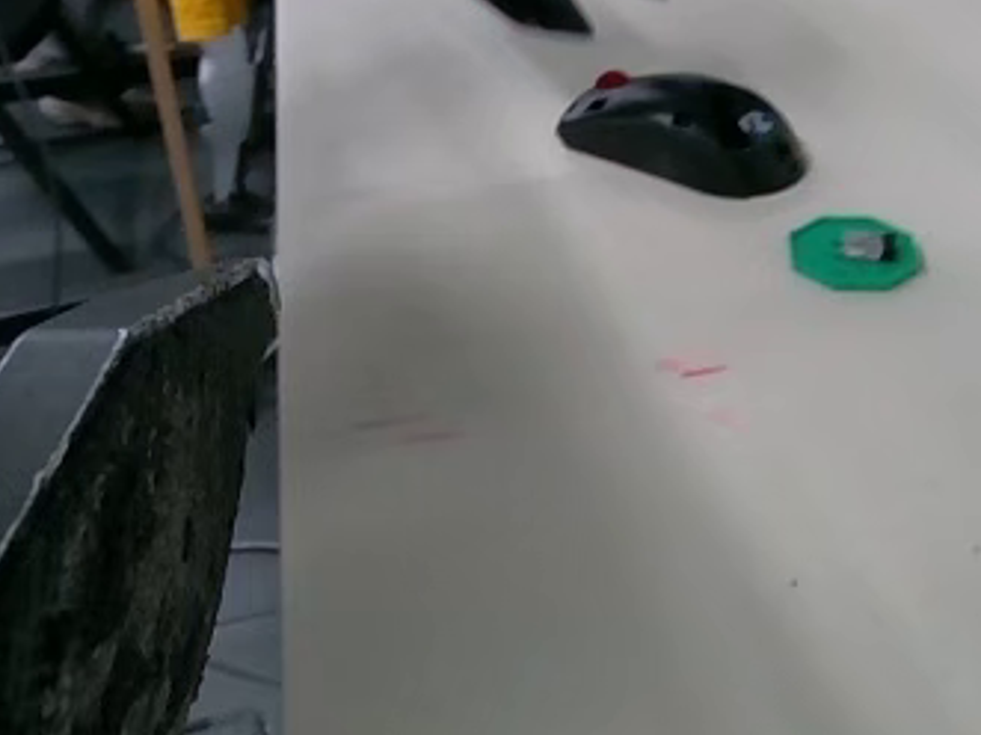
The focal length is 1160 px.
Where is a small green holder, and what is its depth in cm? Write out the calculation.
Pixel: (846, 253)
Opposite edges: (792, 254), (920, 254)
Apparent size = 920 - 792 = 128 px
Actual size ~ 4.5 cm
Depth = focal length * actual size / apparent size = 1160 * 4.5 / 128 = 40.8 cm
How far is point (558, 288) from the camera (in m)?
0.42
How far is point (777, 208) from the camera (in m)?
0.46
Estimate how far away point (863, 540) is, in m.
0.30
